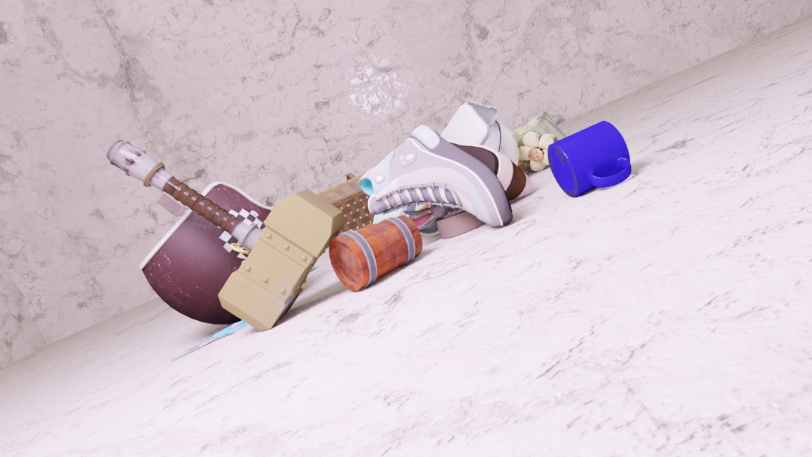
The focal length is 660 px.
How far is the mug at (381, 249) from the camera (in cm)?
93.8
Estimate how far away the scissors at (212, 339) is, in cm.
101.2
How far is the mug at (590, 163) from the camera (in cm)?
89.2
